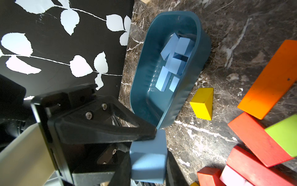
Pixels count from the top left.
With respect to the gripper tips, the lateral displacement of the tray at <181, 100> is 7.0cm to the right.
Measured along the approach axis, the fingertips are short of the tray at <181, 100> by 12.9cm.
